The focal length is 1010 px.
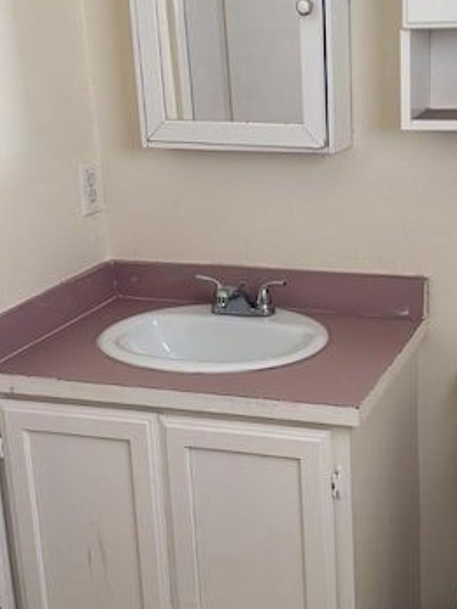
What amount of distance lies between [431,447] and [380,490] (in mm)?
311

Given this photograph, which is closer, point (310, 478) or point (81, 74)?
point (310, 478)

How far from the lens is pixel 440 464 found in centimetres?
233

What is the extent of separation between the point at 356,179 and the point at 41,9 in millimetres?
771

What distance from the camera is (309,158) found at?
2248mm

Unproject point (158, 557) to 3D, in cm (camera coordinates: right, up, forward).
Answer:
(-14, -50, 206)

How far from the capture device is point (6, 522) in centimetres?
219

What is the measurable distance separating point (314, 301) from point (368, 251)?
180mm

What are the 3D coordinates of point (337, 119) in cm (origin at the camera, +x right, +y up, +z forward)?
(23, 39, 209)

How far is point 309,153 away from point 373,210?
193mm

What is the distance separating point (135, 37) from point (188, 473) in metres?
0.93

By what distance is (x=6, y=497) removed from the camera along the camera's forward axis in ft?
7.12

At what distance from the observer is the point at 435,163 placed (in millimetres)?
2138

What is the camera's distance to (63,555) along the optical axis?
2168 mm

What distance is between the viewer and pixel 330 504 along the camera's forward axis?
1874mm

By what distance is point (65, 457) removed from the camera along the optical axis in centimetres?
210

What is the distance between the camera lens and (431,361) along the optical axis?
89.3 inches

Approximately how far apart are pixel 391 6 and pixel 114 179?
79 centimetres

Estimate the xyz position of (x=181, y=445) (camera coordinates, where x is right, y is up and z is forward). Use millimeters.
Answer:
(-87, -269, 1968)

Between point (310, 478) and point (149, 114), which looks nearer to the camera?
point (310, 478)
